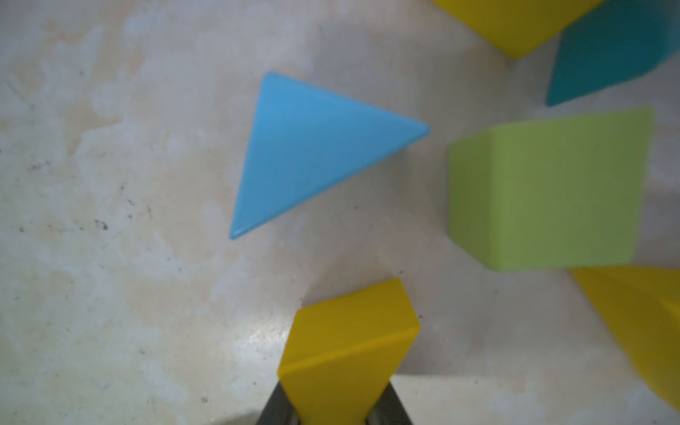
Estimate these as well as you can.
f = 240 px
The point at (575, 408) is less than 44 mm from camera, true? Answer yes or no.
No.
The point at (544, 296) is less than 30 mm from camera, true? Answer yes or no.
No.
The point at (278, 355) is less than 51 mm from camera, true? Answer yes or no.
No.
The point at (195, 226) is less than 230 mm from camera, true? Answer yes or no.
Yes.
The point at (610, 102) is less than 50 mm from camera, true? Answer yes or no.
No.
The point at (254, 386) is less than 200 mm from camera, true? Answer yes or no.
Yes.
